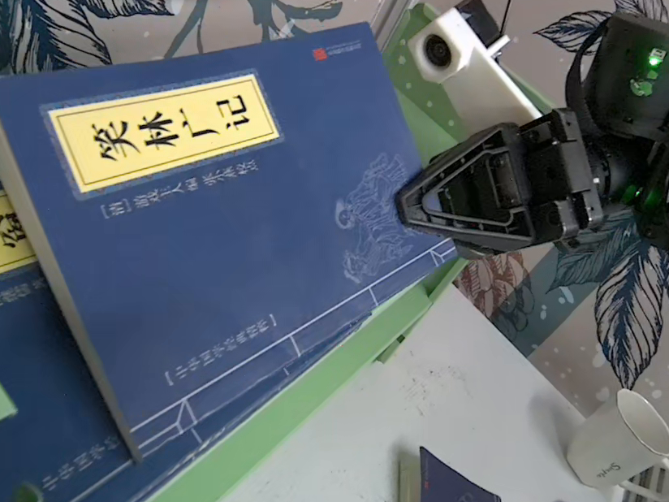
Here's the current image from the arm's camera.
[request] In the real world, how long is the yellow label seen at x=131, y=138 (centimeters)?
[reply] roughly 8.6 cm
[request] Is the breadth of the yellow label seen at x=131, y=138 smaller than 6 cm? Return a boolean.
[reply] true
[request] Given the white mug and the top book, return the one closer to the camera.
[reply] the top book
